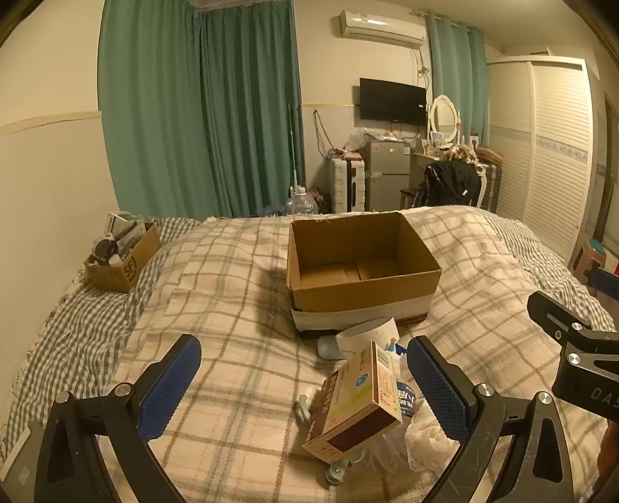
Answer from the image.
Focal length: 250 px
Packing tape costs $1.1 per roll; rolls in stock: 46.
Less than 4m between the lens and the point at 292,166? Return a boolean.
True
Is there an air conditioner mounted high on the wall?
Yes, there is.
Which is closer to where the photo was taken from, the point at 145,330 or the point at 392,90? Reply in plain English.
The point at 145,330.
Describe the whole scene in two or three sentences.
A bed with a plaid cover fills the middle of a bedroom, with an open cardboard box and a jumble of smaller items on top of it. Behind it are green curtains, a screen on the wall, a small fridge, a suitcase and a white wardrobe. Dark gripper fingers with blue pads reach in from the bottom of the view.
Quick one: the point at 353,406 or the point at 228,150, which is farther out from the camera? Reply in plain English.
The point at 228,150 is further.
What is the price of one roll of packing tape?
$1.1
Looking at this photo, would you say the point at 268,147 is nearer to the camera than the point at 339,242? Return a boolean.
False
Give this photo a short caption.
Robot grippers over a cluttered bed
